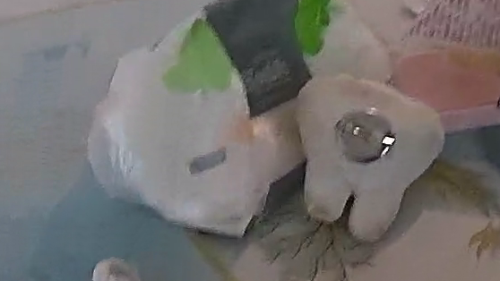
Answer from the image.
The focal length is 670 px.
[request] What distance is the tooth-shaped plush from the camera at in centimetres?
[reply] Approx. 23.7 centimeters.
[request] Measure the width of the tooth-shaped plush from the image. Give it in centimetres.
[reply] Approx. 4.5 centimeters.
